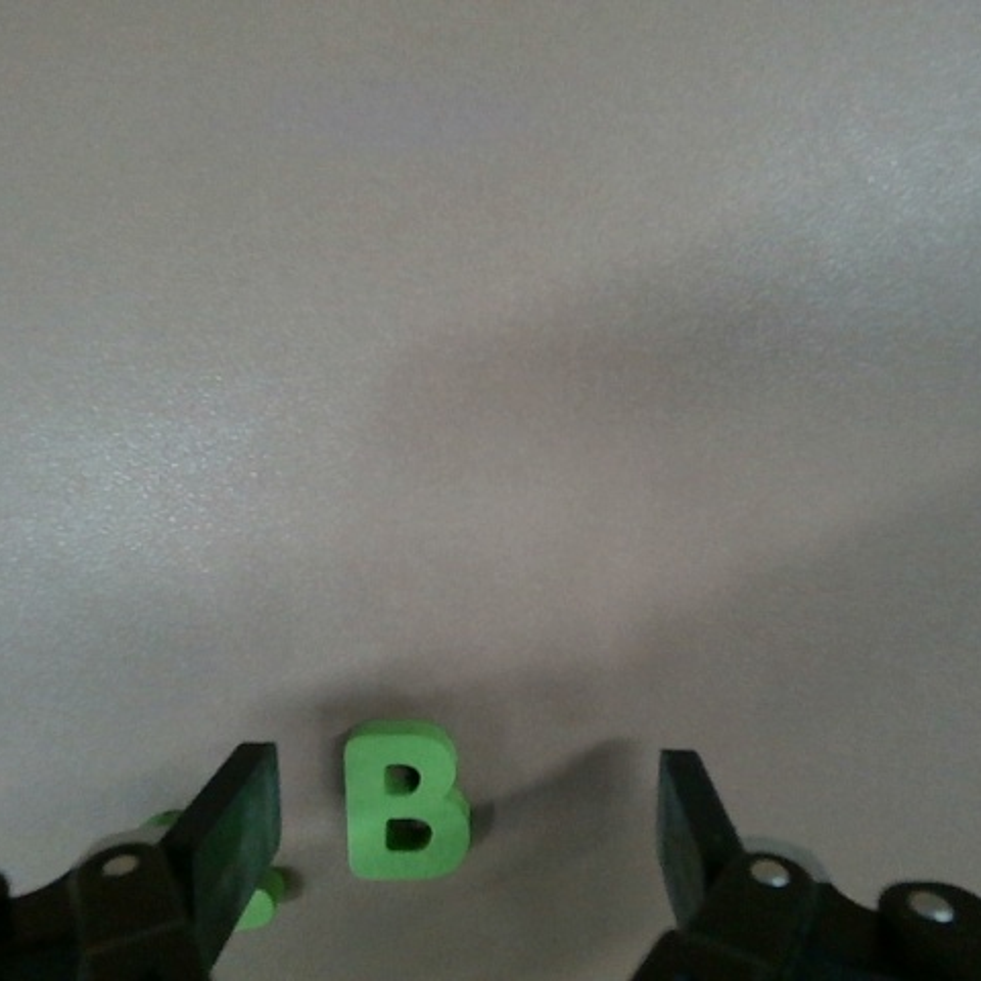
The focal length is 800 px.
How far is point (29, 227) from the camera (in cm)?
15.6
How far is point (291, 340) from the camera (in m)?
0.16
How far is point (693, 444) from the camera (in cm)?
15.9
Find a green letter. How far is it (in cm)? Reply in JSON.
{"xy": [409, 812], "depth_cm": 15.9}
